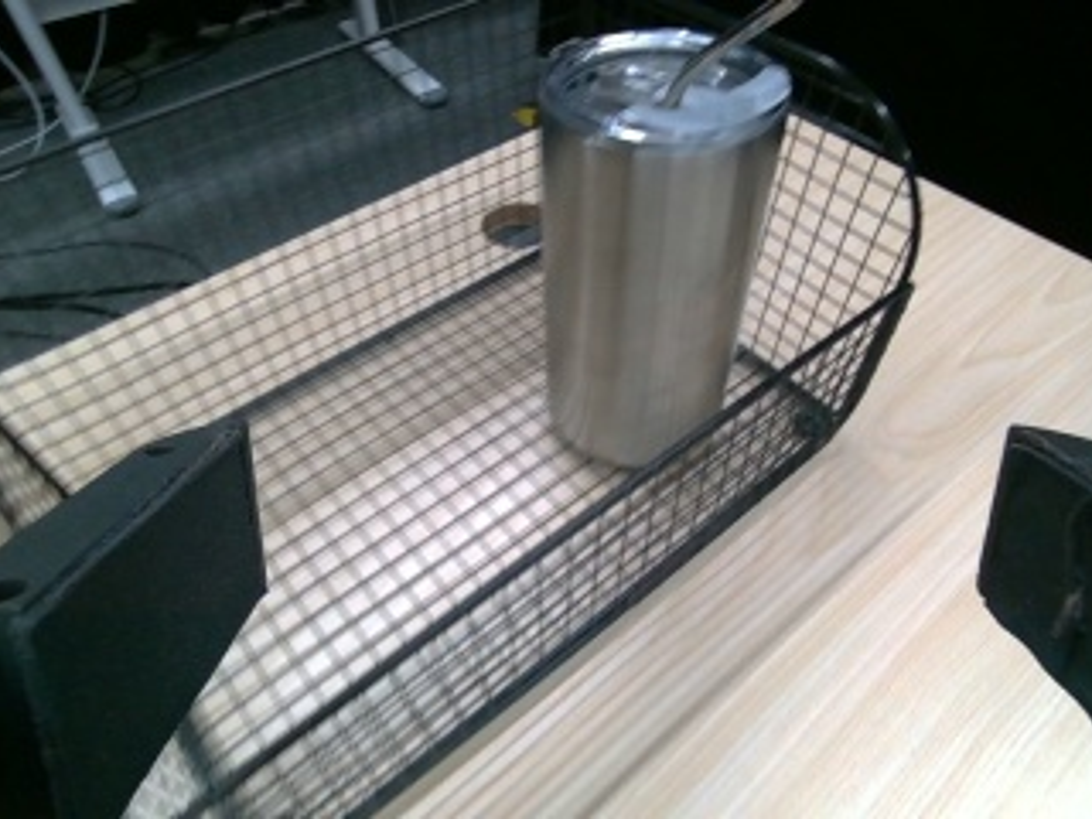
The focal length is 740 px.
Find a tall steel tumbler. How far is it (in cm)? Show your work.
Pixel: (656, 240)
Edges: (544, 247), (755, 247)
Apparent size = 755 − 544 = 211 px
Real size ≈ 7.8 cm
Depth = focal length × real size / apparent size = 740 × 7.8 / 211 = 27.4 cm
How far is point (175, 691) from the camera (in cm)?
7.3
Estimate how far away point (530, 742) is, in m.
0.284
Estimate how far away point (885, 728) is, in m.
0.288
